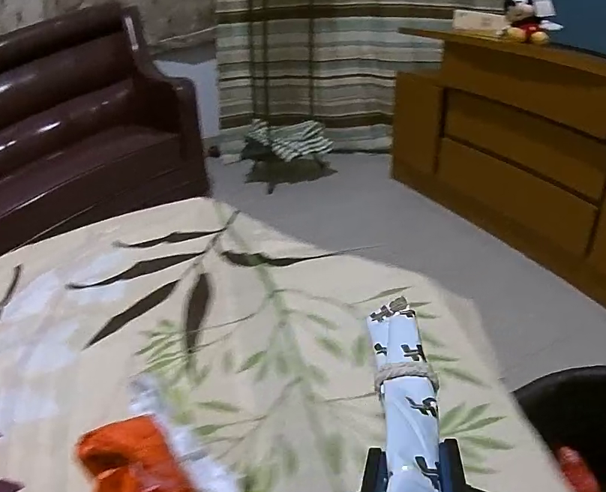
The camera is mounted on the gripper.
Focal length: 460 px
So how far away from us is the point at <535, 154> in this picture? Around 1239 millimeters
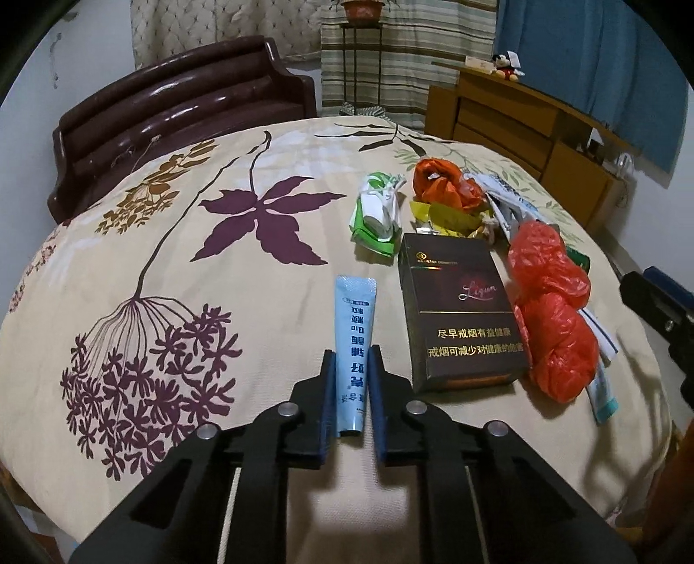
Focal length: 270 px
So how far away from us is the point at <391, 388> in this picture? Around 91 millimeters
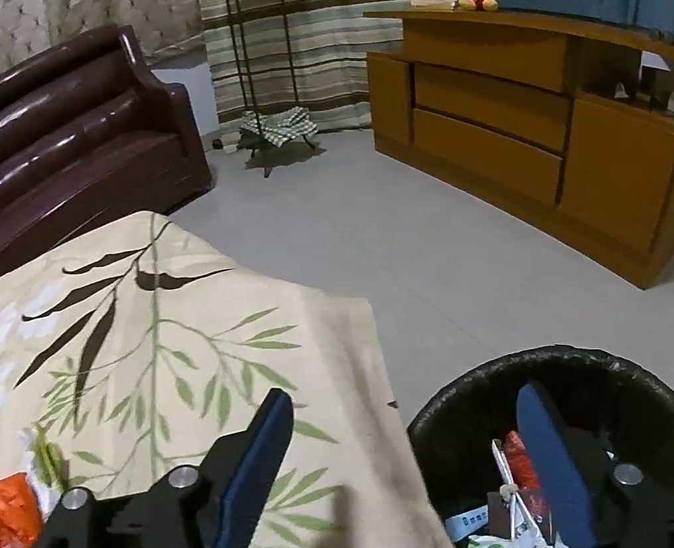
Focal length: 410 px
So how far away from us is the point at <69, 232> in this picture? Around 1378 millimeters
